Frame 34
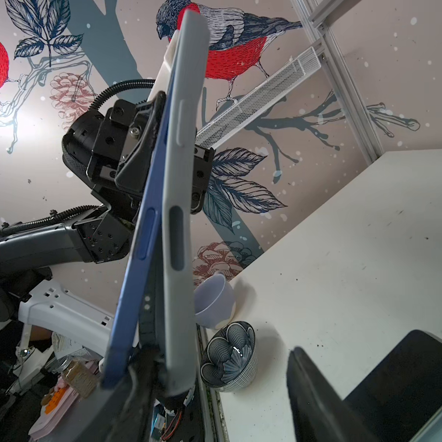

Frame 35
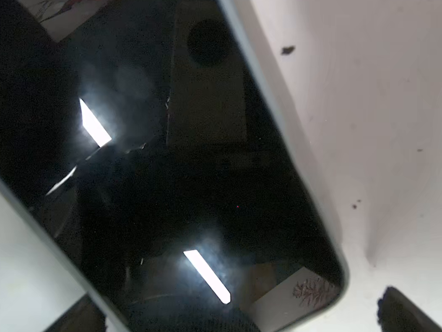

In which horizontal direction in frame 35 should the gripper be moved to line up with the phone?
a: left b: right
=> a
